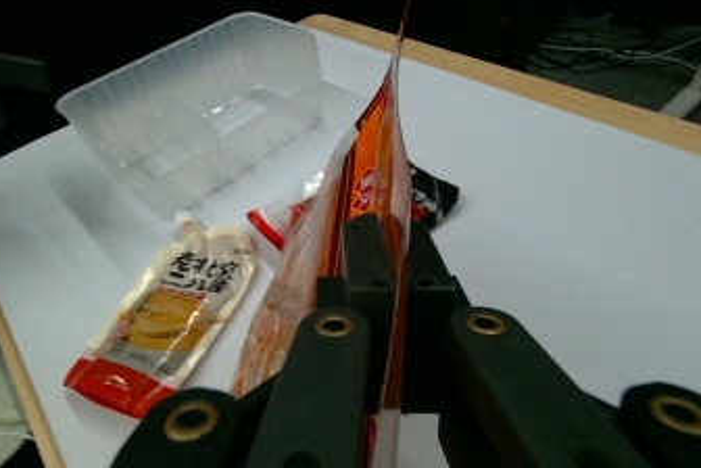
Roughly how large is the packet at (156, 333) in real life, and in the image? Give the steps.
Actual size ~ 15.7 cm
Edges: (107, 406), (228, 228)
Size in the image = sqrt((228 - 107)**2 + (406 - 228)**2) = 215 px
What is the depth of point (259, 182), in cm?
44.5
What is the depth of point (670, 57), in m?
1.705
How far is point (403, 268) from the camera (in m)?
0.080
